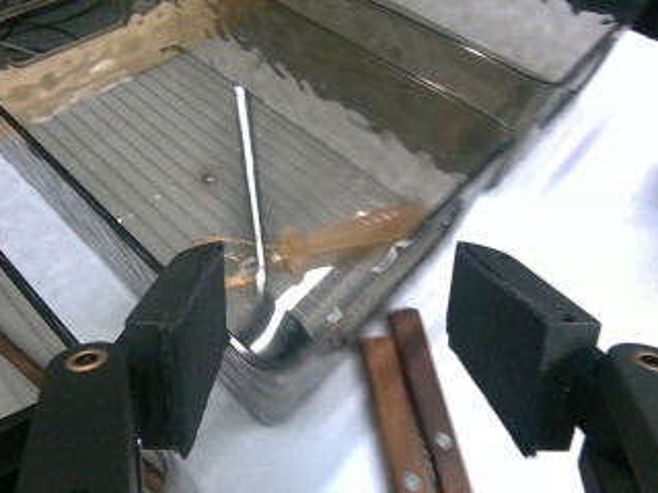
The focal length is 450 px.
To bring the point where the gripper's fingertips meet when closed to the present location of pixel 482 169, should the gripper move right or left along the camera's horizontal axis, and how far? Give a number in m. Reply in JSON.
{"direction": "right", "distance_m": 0.060}

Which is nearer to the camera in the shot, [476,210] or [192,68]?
[476,210]

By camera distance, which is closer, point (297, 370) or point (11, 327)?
point (297, 370)

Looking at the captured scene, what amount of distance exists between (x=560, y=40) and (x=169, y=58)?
0.947 feet

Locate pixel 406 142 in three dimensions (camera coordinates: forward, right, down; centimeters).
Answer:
(24.6, 4.1, -5.6)

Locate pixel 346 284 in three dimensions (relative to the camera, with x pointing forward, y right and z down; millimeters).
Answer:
(234, 9, 20)

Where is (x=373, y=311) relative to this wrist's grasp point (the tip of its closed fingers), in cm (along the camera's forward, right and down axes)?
(8.6, 1.8, 2.1)

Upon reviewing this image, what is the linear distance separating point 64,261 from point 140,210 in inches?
1.89

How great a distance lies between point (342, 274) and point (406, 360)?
0.186 ft

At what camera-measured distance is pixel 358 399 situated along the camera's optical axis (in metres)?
0.202

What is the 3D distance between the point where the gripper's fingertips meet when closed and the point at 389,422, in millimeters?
103

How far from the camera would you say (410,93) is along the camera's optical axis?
0.224 meters

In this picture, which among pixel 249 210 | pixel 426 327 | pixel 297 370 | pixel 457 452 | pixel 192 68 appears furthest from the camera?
pixel 192 68

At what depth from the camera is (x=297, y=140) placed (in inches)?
11.39

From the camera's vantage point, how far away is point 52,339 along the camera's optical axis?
197 millimetres

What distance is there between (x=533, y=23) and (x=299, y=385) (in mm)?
329

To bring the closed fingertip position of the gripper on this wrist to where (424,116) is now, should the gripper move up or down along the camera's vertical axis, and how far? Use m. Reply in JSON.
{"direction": "up", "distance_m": 0.073}

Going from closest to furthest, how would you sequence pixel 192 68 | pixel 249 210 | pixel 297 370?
1. pixel 297 370
2. pixel 249 210
3. pixel 192 68

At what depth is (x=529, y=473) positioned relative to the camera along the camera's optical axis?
7.68 inches

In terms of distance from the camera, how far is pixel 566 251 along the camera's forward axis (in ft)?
0.869

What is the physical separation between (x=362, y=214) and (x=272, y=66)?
0.380 ft

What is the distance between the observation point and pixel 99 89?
0.297m

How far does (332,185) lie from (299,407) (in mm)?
132

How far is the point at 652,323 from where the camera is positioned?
0.245 metres

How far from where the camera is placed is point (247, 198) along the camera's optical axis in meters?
0.258

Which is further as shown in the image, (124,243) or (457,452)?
(457,452)

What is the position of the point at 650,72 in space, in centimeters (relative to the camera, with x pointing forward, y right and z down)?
(37.6, 25.9, -14.0)
